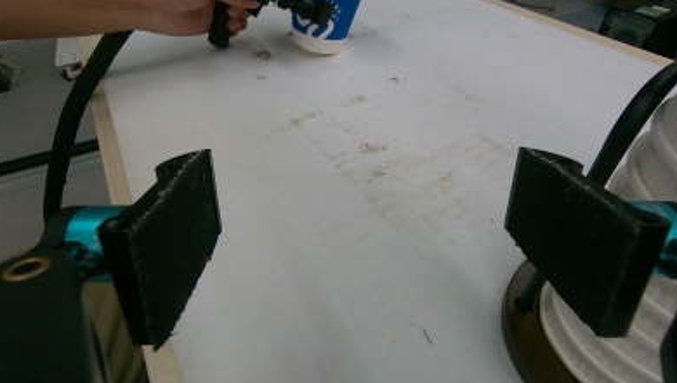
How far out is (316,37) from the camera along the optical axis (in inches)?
15.74

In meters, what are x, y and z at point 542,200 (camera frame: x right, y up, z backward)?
(0.050, -0.002, -0.093)

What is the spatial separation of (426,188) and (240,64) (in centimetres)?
26.2

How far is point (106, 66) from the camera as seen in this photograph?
0.362m

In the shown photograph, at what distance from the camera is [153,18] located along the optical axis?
1.207ft

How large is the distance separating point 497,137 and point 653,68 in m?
0.223

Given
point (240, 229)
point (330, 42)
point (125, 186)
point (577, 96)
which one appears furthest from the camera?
point (330, 42)

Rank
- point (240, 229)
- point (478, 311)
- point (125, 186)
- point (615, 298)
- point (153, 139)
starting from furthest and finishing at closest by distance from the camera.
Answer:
point (153, 139), point (125, 186), point (240, 229), point (478, 311), point (615, 298)

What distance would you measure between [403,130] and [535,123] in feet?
0.369

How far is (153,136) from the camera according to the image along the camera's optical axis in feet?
1.056

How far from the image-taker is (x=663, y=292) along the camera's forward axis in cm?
10.9

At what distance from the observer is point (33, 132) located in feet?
4.951

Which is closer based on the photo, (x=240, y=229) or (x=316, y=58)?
(x=240, y=229)

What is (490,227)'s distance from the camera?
0.786 feet

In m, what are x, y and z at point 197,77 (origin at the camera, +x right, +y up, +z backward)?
(-0.150, 0.121, -0.396)

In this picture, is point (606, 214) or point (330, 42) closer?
point (606, 214)

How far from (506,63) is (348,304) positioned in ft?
1.075

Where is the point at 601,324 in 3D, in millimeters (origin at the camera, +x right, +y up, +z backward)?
(52, -27, -75)

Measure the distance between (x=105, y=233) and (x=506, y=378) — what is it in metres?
0.180

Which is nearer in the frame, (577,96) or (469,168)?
(469,168)

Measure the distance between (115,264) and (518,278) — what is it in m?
0.194

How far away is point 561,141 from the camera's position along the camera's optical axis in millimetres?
302

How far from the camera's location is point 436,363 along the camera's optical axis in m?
0.181
